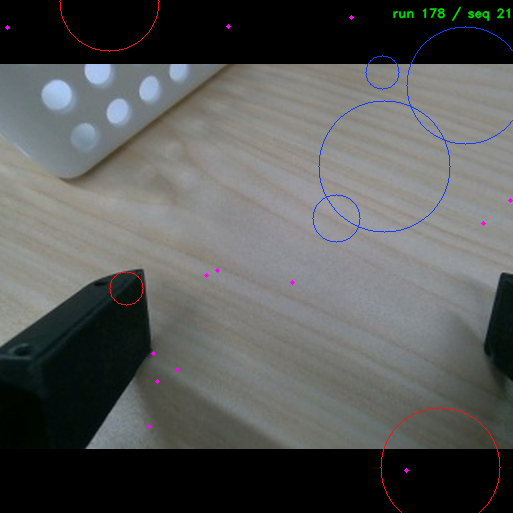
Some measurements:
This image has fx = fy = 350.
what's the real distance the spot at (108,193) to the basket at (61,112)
1.2 in
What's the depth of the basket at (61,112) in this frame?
4.0 in
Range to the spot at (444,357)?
3.6 in
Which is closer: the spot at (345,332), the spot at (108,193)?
The spot at (345,332)
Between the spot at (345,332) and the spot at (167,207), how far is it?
2.8 in
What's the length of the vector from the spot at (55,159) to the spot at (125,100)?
1.1 in
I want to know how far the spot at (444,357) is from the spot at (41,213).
5.3 in
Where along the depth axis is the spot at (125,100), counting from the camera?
4.5 in
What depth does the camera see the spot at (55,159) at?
4.4 in
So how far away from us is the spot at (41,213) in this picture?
4.8 in
